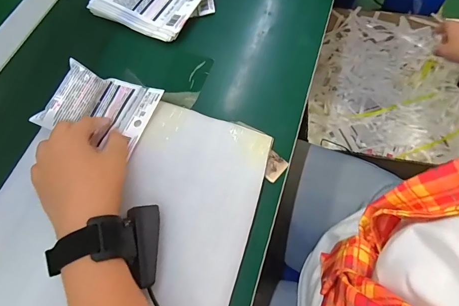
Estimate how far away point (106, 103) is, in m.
0.37
